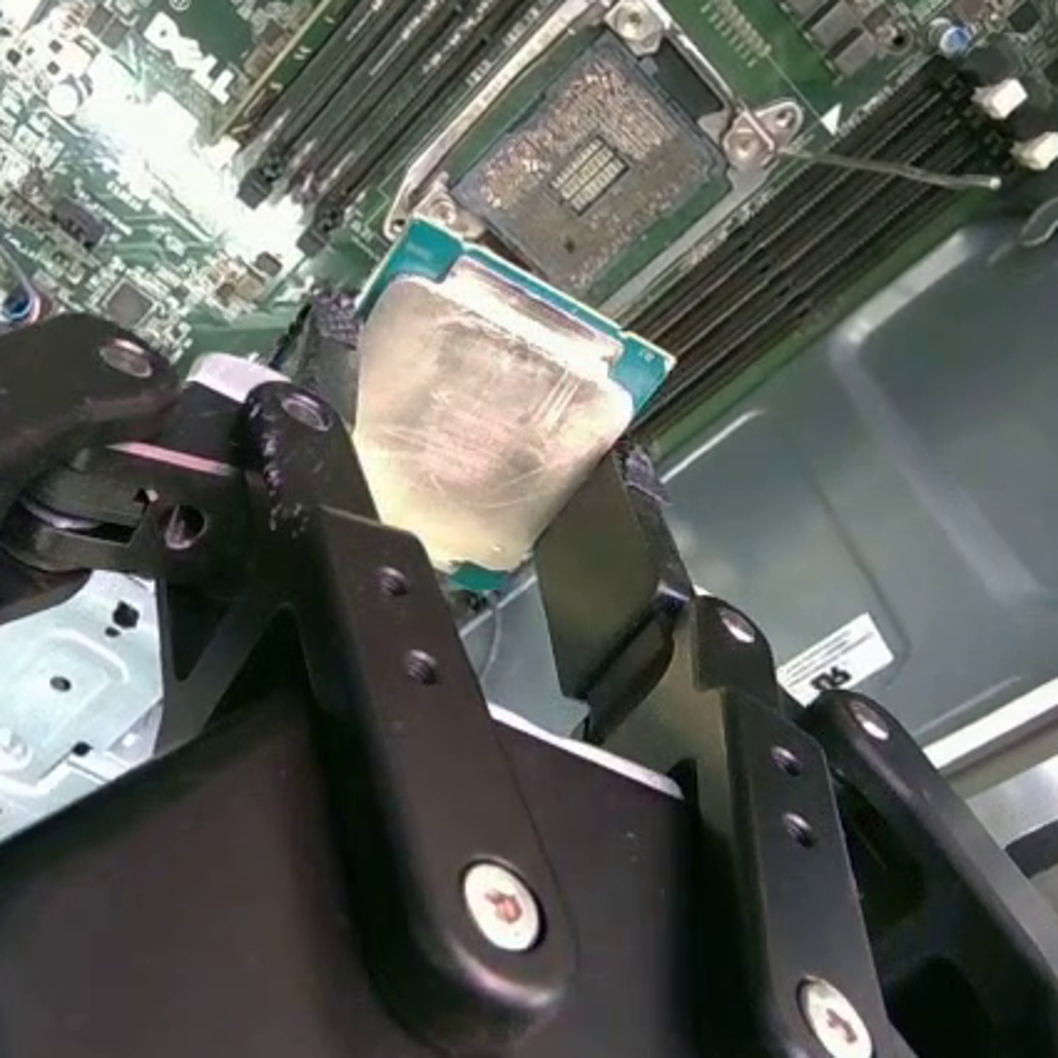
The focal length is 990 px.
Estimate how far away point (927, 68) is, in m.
0.26
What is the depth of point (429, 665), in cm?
8.0
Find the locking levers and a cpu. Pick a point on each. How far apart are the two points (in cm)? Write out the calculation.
Locking levers: at (894, 165), depth ≈ 27.0 cm
Cpu: at (484, 416), depth ≈ 14.6 cm
Difference in the image plane ≈ 14.6 cm
Depth difference = 27.0 - 14.6 = 12.4 cm
Straight-line distance = √(difference in the image plane² + depth difference²) = √(14.6² + 12.4²) = 19.2 cm
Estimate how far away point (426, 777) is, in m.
0.07
